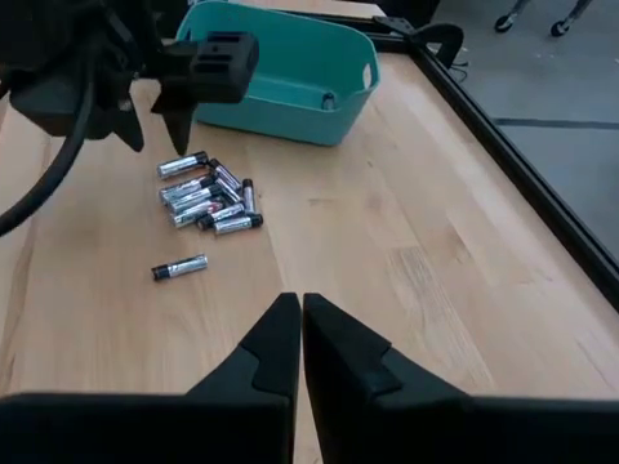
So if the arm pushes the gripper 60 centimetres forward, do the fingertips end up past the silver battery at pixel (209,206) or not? yes
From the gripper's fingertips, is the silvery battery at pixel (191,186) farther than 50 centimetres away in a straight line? no
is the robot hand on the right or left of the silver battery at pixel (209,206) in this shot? right
